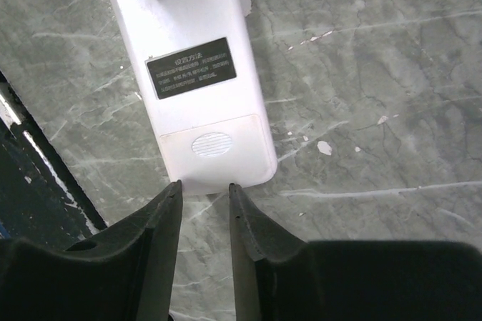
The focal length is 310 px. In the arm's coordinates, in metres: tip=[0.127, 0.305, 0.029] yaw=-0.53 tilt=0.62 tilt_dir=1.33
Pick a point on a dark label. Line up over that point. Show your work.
Dark label: at (199, 66)
Spot straight below the gripper: (206, 186)
Offset right in the picture ≈ -0.001 m
Offset up in the picture ≈ 0.057 m
Picture right, in the arm's axes = (cos(yaw), sin(yaw)) = (cos(-0.53), sin(-0.53)) = (0.863, -0.506)
Picture up, in the arm's axes = (-sin(yaw), cos(yaw)) = (0.506, 0.863)
Move = offset right · picture right + offset up · picture up = -0.001 · (0.863, -0.506) + 0.057 · (0.506, 0.863) = (0.028, 0.050) m
Goal = tip + move = (0.127, 0.305) + (0.028, 0.050) = (0.155, 0.355) m
Distance to move = √(0.028² + 0.050²) = 0.057 m
Lined up before the move (within 0.02 m)? 0.057 ≥ 0.02, so no
